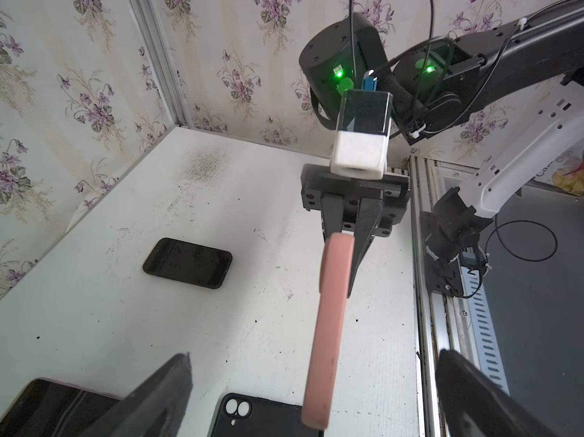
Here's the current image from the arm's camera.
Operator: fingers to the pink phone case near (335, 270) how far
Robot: 35mm.
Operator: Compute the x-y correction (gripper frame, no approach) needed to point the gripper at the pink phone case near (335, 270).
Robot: Right: 9mm; up: 24mm.
